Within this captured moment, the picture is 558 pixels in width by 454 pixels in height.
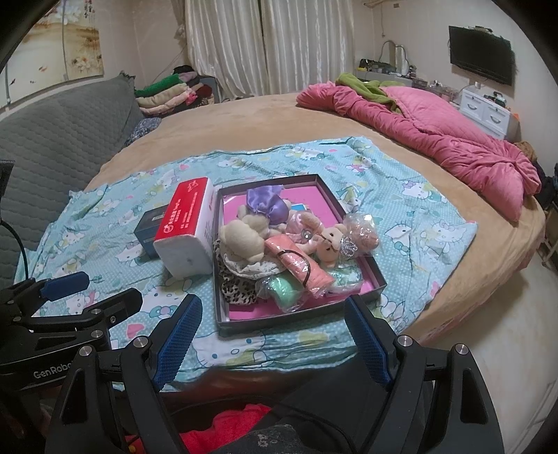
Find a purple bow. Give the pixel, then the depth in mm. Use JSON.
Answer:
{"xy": [267, 204], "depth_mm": 271}

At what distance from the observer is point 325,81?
2.414m

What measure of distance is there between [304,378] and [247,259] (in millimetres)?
183

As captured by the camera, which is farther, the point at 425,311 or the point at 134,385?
the point at 425,311

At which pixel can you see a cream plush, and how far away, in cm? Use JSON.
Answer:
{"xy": [244, 241], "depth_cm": 25.8}

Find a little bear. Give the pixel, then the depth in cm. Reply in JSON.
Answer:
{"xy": [330, 241], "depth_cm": 27.3}

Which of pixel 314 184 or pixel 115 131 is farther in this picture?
pixel 115 131

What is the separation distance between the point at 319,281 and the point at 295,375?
5.28 inches

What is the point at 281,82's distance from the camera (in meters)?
2.317

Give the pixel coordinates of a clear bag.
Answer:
(284, 290)

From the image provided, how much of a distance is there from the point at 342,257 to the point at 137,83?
9.699 feet

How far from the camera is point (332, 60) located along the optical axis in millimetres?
2187

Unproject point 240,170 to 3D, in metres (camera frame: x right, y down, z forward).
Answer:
(-0.097, -0.195, 0.584)

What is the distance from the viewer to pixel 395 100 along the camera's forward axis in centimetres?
79.0

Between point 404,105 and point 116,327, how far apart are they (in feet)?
4.221

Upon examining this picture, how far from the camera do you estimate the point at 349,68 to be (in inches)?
89.96

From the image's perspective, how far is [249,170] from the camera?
575 millimetres

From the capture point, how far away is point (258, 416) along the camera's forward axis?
0.213m

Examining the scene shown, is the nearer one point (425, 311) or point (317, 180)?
point (425, 311)

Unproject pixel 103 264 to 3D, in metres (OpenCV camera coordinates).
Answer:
(-0.378, 0.056, 0.360)

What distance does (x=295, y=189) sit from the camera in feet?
1.536
